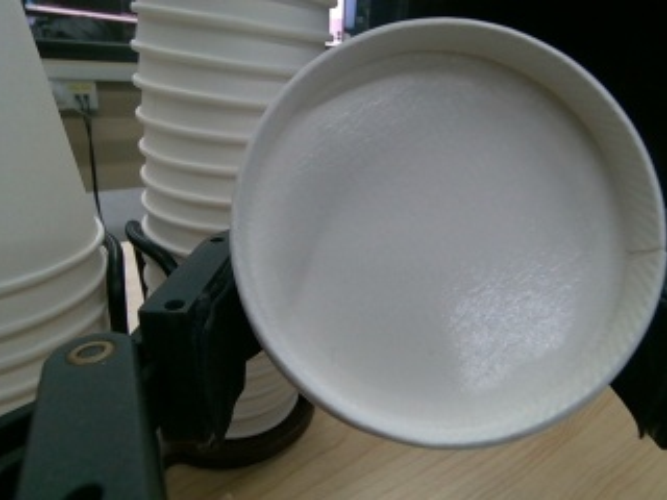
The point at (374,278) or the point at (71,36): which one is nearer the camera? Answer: The point at (374,278)
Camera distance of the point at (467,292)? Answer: Roughly 8.1 cm
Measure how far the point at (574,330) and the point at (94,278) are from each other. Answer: Roughly 18.0 cm
